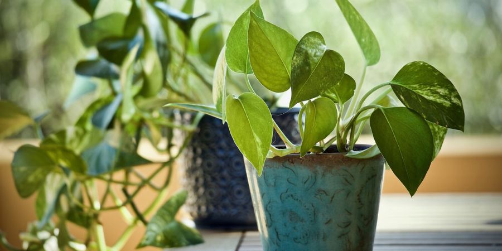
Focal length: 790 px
Input: What is the longest measurement of the textured blue planter at (223,173)? Report lengths in centimetres.
Output: 18.6 cm
Input: what's the real distance the green leaf at (403,144) to the textured blue planter at (223,173)
Report lengths in centimetres.
Output: 39.5 cm
Input: Which object, the green leaf at (403,144) or the textured blue planter at (223,173), has more distance to the camera?
Output: the textured blue planter
